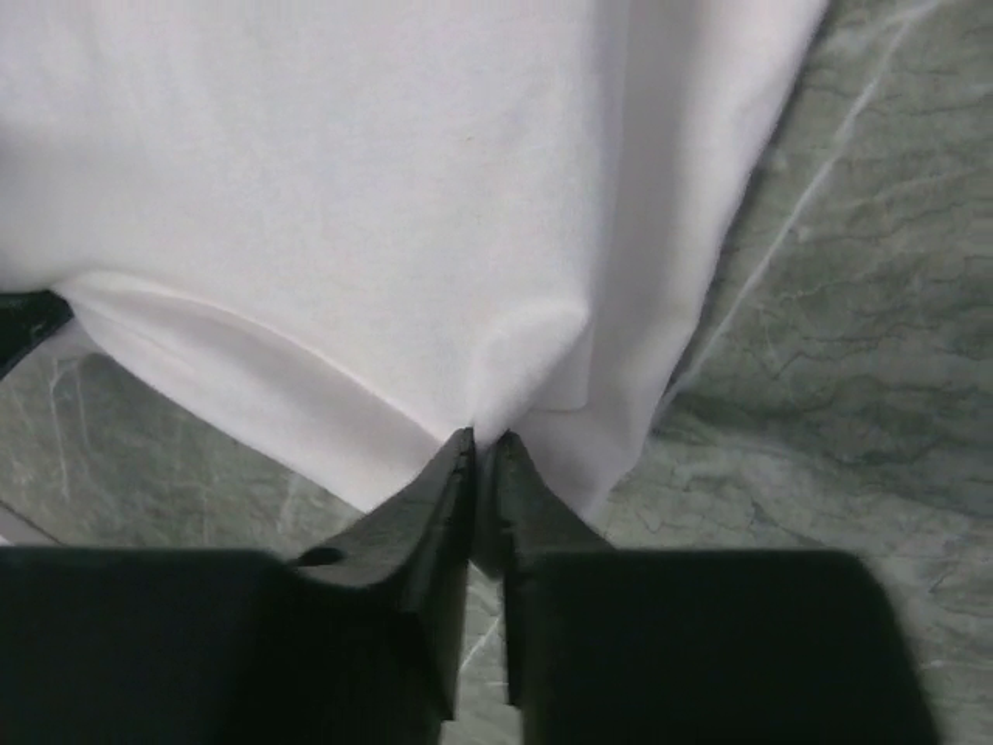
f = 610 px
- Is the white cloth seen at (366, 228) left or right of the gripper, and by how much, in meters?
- 0.036 meters to the left
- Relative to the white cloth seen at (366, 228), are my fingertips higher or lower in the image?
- lower
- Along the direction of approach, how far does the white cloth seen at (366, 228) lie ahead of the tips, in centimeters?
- 6.2 centimeters
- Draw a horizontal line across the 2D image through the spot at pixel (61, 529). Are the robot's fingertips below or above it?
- above
